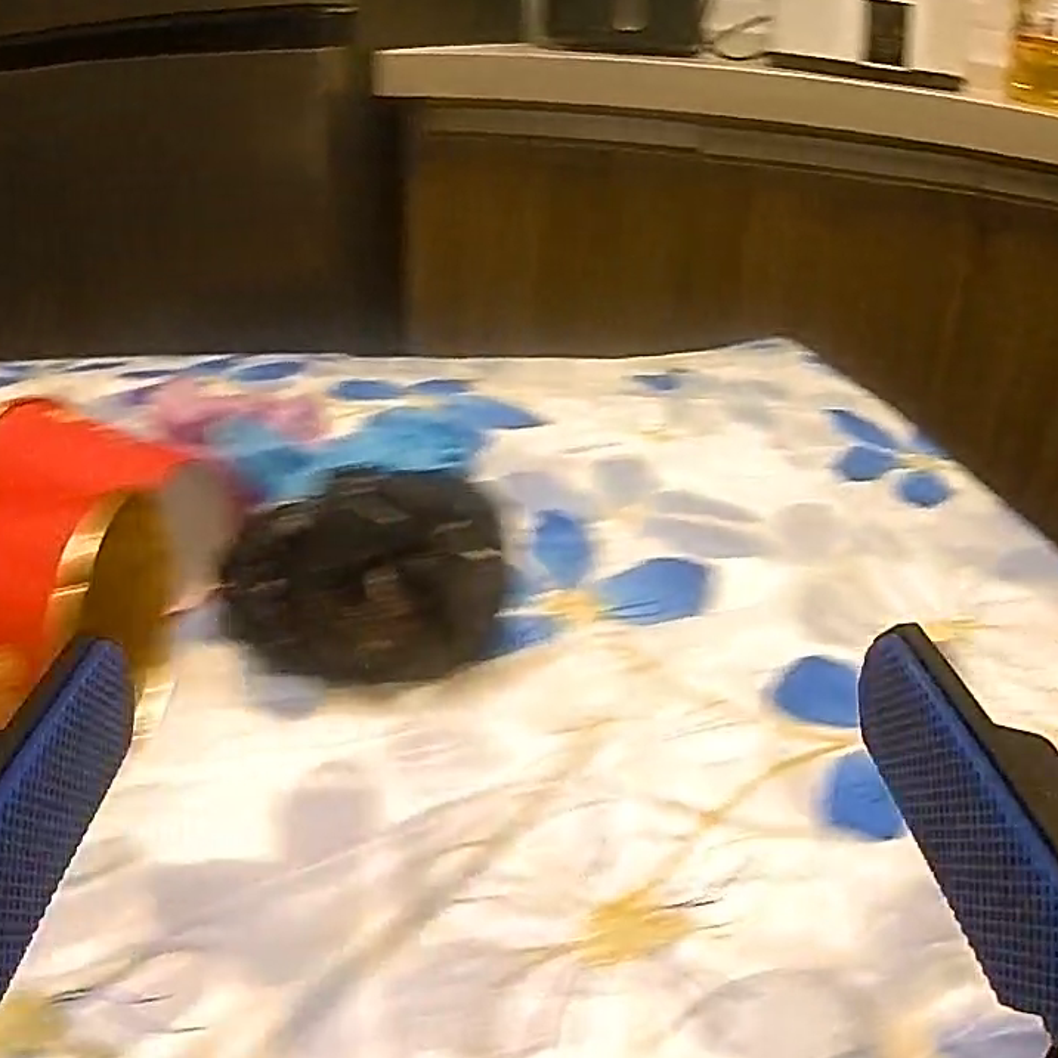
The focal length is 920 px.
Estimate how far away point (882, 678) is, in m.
0.103
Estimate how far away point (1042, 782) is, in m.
0.073
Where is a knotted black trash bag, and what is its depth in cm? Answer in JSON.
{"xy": [373, 579], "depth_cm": 24.7}
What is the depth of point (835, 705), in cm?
25.2
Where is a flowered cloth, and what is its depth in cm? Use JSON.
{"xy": [571, 967], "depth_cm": 17.5}
